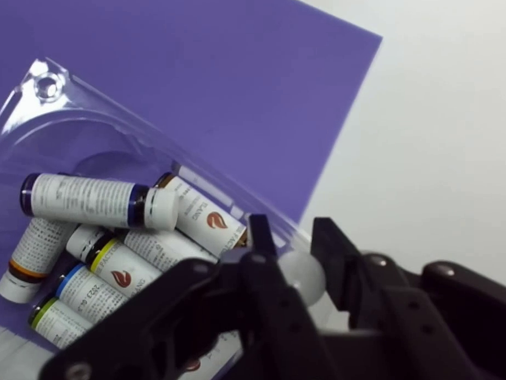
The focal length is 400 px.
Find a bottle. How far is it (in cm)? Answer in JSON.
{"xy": [73, 199], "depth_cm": 20.8}
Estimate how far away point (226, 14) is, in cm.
24.8
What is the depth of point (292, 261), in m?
0.16
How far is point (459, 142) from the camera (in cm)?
24.3
